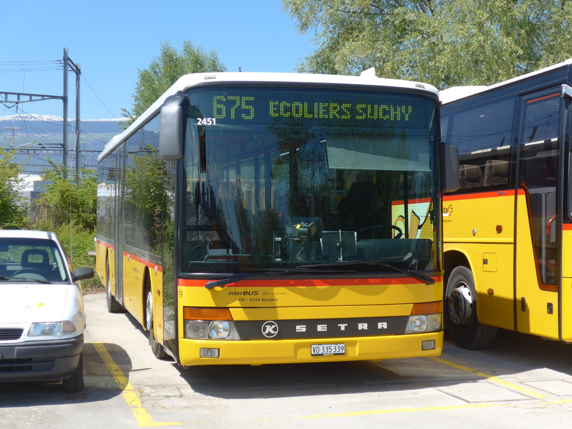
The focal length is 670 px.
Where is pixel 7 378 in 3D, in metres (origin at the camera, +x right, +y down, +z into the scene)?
(-2.51, 1.48, 6.06)

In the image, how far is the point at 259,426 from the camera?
5.66m

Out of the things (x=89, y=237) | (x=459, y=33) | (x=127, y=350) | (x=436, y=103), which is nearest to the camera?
(x=436, y=103)

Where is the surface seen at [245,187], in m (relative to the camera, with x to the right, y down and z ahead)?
(-0.39, -0.26, 6.45)

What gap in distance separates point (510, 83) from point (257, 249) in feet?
14.6

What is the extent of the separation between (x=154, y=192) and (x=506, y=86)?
4.75m

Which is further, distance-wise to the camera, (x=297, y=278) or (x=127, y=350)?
(x=127, y=350)

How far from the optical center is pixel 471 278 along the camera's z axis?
9.26m

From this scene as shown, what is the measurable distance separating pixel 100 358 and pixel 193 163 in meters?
3.55

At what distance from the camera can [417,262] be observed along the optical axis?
6.79 meters

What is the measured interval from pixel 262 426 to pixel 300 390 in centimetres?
136

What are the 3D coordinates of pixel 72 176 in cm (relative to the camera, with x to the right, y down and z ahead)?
(-933, -165, 2923)

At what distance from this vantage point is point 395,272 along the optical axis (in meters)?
6.70

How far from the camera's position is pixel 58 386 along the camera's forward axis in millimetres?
6965

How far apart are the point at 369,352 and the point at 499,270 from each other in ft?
9.20

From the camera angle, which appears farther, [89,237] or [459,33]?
[89,237]

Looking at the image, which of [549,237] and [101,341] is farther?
[101,341]

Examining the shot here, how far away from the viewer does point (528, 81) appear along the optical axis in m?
8.33

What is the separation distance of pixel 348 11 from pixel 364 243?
1687 cm

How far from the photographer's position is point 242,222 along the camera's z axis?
637cm

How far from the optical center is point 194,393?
6.81m

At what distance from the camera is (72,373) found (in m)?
6.45

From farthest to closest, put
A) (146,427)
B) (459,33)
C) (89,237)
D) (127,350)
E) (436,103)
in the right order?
(89,237), (459,33), (127,350), (436,103), (146,427)
